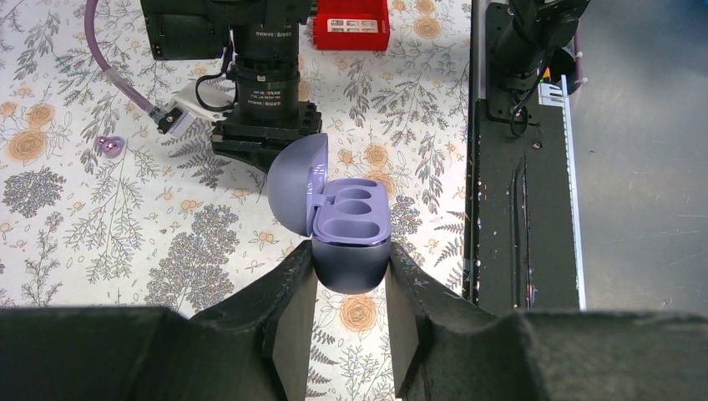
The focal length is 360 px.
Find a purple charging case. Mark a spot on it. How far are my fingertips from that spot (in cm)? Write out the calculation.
Where the fingertips would meet: pixel (350, 249), depth ≈ 14.9 cm
Purple charging case: pixel (335, 212), depth ≈ 12.7 cm
Ahead = object depth - fingertip depth = 12.7 - 14.9 = -2.2 cm
Right of the fingertips ≈ -0.5 cm
Down from the fingertips ≈ -1.6 cm
Straight-line distance = √(ahead² + right² + down²) = √((-2.2)² + (-0.5)² + (-1.6)²) = 2.8 cm
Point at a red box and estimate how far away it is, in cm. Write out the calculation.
Pixel: (347, 18)
Opposite edges: (314, 25), (389, 25)
Apparent size = 389 - 314 = 75 px
True size ≈ 10.1 cm
Distance from the camera = focal length · true size / apparent size = 360 · 10.1 / 75 = 48.5 cm
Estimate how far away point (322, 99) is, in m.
0.47
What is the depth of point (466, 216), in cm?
43.2
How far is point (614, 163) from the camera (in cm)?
47.0
